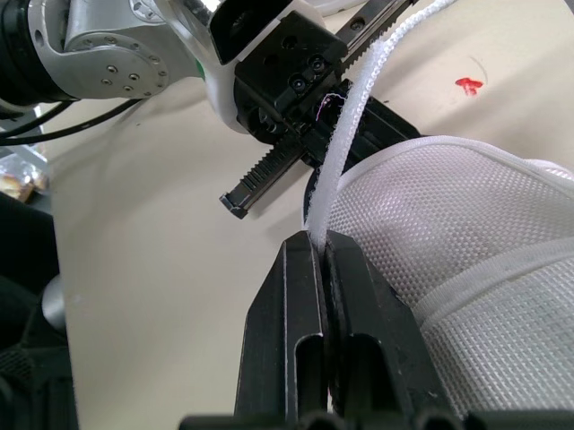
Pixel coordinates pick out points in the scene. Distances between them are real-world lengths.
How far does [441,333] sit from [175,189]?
0.183m

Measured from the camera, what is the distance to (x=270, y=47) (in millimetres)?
129

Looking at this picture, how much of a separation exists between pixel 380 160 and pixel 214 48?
2.53 inches

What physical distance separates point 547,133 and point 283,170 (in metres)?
0.124

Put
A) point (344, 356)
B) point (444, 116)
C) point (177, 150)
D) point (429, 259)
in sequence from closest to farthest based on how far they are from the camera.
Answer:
point (344, 356) → point (429, 259) → point (444, 116) → point (177, 150)

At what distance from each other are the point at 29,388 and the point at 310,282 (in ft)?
0.971

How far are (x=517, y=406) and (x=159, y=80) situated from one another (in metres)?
0.210

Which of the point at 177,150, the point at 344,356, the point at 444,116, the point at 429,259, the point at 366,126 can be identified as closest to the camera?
the point at 344,356

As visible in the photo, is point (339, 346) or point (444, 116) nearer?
point (339, 346)

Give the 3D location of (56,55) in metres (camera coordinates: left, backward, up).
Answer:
(0.118, -0.176, 0.083)

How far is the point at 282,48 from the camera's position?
0.420ft

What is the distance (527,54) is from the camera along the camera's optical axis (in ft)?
0.608

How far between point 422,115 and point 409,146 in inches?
3.41

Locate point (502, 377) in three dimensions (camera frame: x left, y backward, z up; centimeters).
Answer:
(-4.2, -6.9, -3.1)

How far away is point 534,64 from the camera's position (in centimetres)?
18.1

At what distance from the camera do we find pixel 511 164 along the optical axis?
0.107 m

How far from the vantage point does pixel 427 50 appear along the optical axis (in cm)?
20.8

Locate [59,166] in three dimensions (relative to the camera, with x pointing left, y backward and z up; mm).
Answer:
(179, -271, 41)

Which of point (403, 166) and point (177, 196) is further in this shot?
point (177, 196)

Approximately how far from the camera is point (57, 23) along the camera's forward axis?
0.587ft

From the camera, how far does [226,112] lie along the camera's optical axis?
150 millimetres

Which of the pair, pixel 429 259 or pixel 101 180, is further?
pixel 101 180

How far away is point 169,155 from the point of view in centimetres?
23.6
